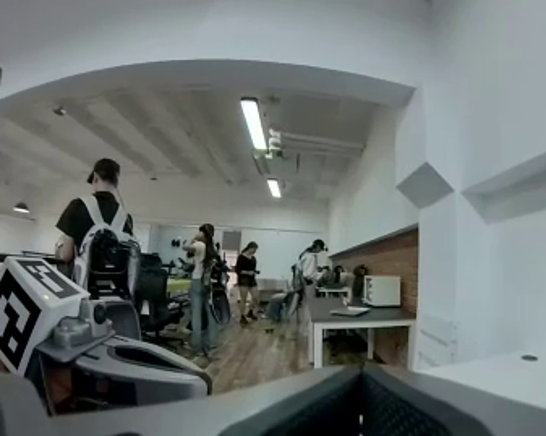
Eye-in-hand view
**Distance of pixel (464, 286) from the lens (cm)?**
83.1 cm

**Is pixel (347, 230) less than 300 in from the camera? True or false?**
true

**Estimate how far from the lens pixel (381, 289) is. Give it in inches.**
72.8 in

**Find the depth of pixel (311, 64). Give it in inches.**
49.6 in

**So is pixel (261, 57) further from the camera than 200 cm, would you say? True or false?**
false

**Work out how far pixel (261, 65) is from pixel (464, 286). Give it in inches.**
62.0 in

